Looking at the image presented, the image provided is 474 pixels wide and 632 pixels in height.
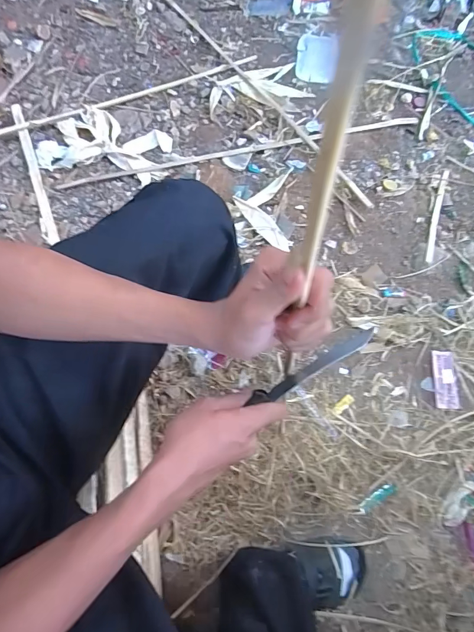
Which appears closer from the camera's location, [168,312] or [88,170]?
[168,312]

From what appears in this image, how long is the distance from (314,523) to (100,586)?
1.766ft

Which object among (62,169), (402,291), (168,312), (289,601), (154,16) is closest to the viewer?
(168,312)

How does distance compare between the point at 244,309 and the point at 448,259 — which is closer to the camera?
the point at 244,309

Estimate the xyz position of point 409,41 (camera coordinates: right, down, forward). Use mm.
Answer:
(534, -847, 1168)

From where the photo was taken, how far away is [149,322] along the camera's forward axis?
1.026 feet

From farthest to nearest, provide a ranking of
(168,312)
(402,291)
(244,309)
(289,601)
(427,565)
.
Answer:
1. (402,291)
2. (427,565)
3. (289,601)
4. (168,312)
5. (244,309)

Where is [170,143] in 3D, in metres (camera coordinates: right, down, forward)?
(-0.182, -0.474, 1.037)

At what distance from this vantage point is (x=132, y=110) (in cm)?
105.9

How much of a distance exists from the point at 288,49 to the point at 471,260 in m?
0.821

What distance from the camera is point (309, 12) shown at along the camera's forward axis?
118.3 centimetres

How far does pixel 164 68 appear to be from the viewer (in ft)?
3.678

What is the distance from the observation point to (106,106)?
1.064 metres

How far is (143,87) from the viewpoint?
1099 mm

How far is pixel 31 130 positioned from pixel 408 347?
111.8cm

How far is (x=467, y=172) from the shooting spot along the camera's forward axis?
40.21 inches

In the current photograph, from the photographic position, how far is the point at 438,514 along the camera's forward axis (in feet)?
2.413

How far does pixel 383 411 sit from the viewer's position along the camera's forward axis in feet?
2.635

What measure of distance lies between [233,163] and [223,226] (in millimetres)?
678

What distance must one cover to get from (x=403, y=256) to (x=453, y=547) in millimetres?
629

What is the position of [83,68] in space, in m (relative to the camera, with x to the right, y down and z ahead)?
(-0.452, -0.729, 1.115)

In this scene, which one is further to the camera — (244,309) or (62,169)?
(62,169)

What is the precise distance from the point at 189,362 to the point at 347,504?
0.424 meters
